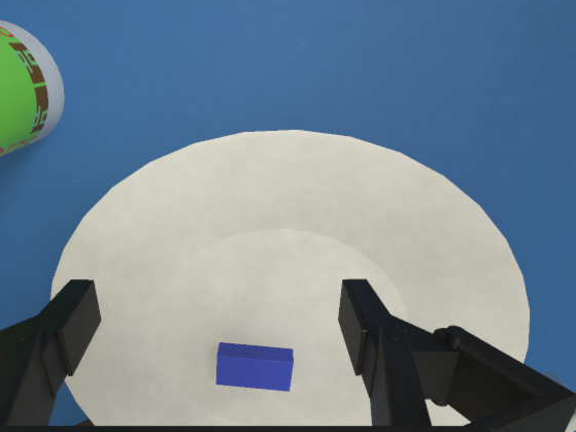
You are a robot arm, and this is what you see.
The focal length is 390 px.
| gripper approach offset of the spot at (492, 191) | 8.2 centimetres |
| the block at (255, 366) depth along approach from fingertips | 7.2 centimetres |
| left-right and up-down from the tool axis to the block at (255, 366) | 1.4 centimetres to the right / 10.2 centimetres down |
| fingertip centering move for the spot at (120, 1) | 4.8 centimetres to the left / 9.1 centimetres up |
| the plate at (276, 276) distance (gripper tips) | 9.9 centimetres |
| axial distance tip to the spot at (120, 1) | 9.3 centimetres |
